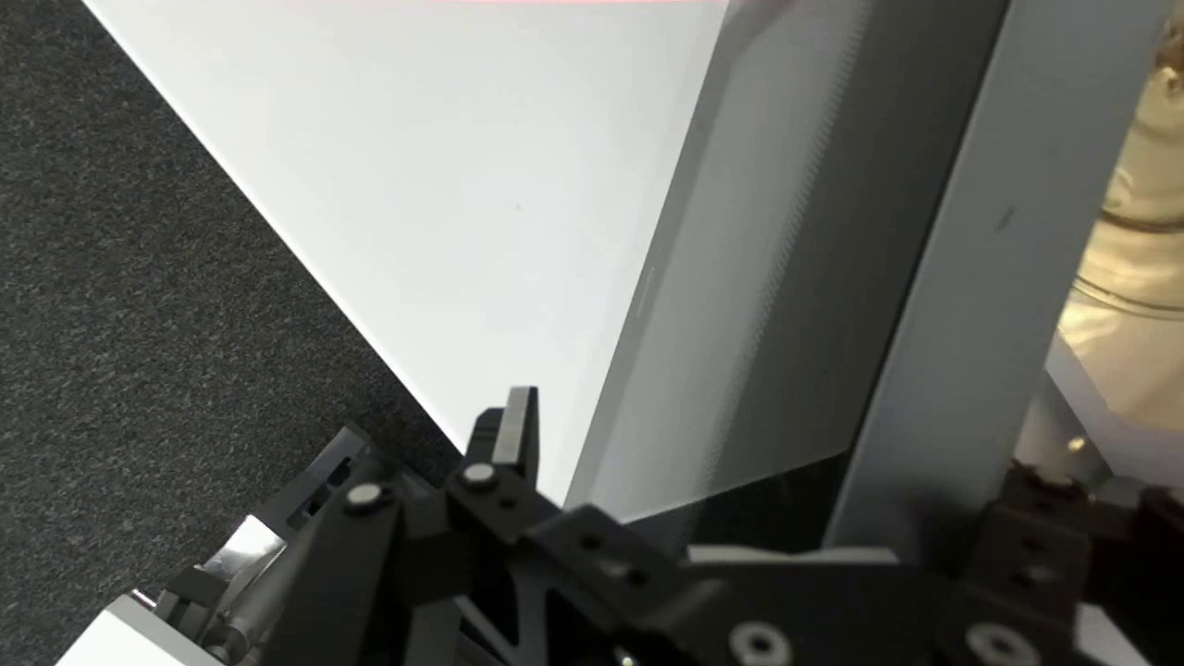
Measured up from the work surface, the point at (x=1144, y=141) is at 0.04 metres.
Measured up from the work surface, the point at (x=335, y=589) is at 0.26 metres.
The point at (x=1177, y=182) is 0.04 metres above the work surface.
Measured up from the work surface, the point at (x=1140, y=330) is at 0.05 metres.
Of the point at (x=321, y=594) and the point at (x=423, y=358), the point at (x=321, y=594) is higher.
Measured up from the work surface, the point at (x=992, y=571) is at 0.28 metres.
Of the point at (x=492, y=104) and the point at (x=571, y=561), the point at (x=571, y=561) is higher.
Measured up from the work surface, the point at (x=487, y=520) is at 0.25 metres.
